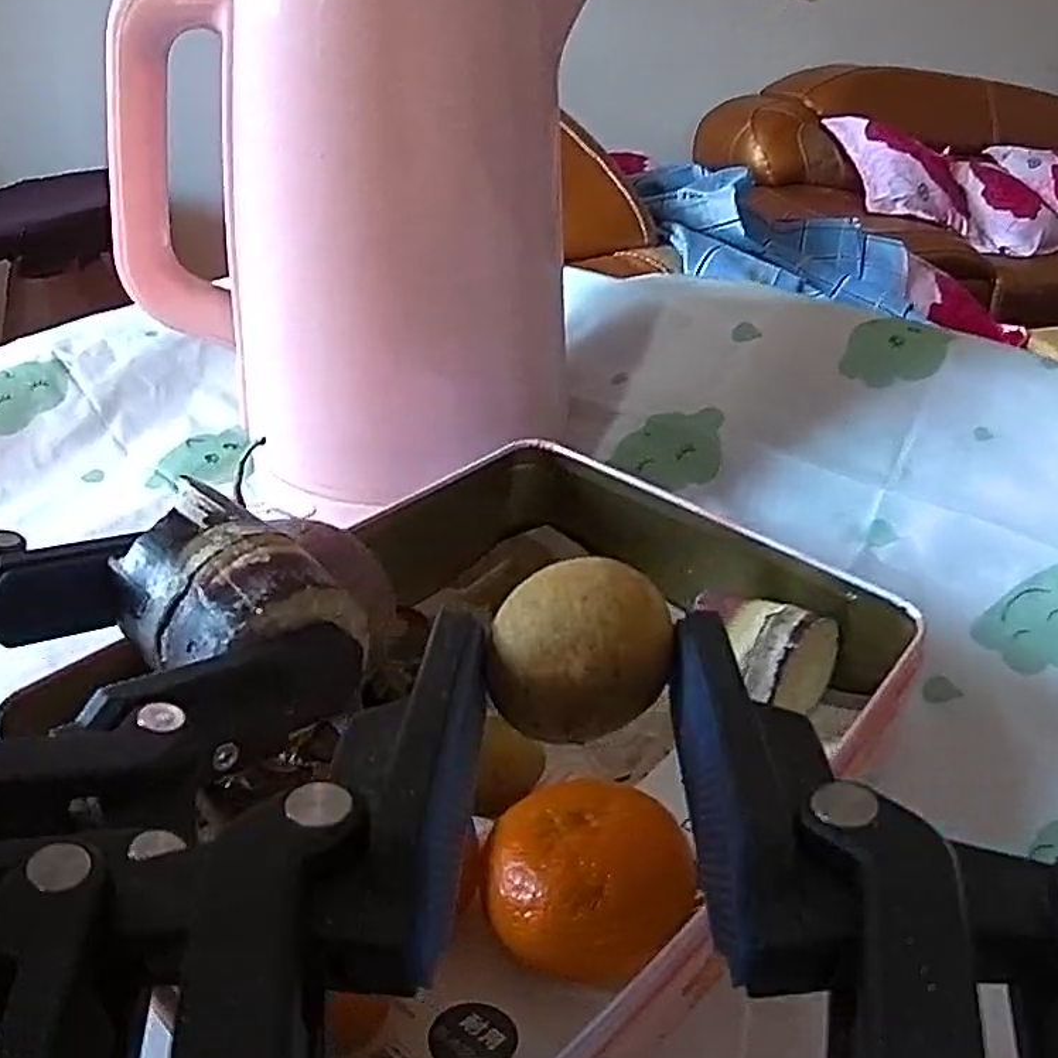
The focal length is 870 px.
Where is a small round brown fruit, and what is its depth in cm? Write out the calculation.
Position in the image: (579, 644)
Edges: (580, 559), (580, 741)
Span in the image = 741 - 559 = 182 px
True span: about 2.5 cm
Depth = focal length * true span / span in the image = 870 * 2.5 / 182 = 12.0 cm
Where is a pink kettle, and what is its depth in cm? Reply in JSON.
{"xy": [391, 44], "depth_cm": 25.9}
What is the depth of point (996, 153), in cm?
259.7
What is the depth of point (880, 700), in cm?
18.9
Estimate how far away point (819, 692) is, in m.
0.234
